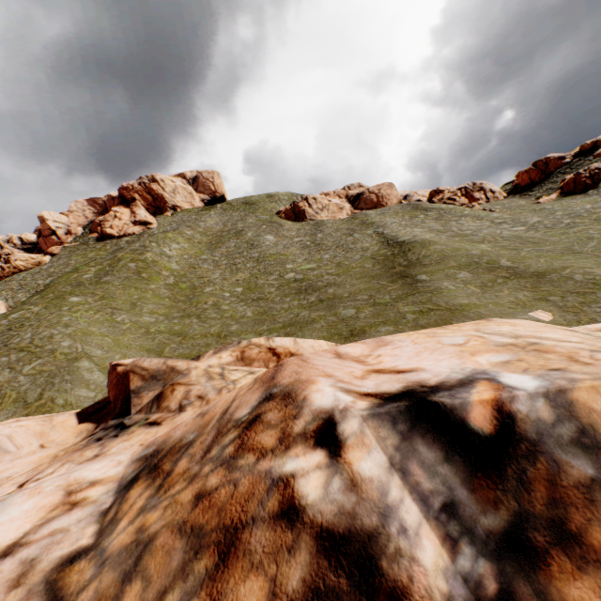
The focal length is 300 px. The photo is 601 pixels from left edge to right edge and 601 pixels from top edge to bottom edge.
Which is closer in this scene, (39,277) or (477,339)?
(477,339)

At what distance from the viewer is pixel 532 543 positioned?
2.25m

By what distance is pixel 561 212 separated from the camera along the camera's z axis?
112 ft

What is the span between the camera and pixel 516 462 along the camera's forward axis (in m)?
2.50

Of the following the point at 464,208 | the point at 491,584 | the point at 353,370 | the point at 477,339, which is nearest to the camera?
the point at 491,584

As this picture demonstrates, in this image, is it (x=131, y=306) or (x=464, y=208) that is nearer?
(x=131, y=306)

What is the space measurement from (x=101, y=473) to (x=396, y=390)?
4102mm

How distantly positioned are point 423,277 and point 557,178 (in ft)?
144

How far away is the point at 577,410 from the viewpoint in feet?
8.64

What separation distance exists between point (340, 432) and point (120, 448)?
911 centimetres

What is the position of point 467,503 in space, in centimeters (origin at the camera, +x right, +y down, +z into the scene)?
(133, 162, 239)

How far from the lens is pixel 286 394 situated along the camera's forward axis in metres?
3.52

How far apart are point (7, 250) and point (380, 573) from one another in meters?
97.6

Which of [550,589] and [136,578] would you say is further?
[136,578]

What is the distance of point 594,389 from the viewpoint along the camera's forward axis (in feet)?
8.87

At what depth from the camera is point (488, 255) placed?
2333cm

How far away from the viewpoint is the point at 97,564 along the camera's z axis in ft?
9.20

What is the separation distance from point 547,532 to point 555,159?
2690 inches

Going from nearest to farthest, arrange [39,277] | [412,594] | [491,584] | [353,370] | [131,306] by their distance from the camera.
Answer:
[412,594] → [491,584] → [353,370] → [131,306] → [39,277]

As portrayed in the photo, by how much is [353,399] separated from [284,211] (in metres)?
64.5

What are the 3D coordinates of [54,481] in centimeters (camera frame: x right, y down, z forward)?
(-327, 241, 400)

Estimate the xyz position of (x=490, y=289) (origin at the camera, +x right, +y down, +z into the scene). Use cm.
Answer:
(1187, -67, 1875)

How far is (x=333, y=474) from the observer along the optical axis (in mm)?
2398
